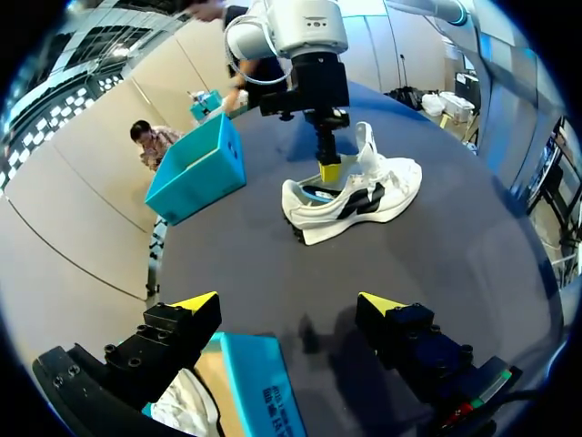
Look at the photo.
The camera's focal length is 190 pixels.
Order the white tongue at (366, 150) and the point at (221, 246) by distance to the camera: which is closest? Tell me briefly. The white tongue at (366, 150), it seems.
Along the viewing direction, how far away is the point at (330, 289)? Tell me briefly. About 305 mm.
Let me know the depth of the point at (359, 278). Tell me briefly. Roughly 297 mm from the viewpoint.
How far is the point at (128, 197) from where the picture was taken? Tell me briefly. Roughly 1632 mm from the viewpoint.
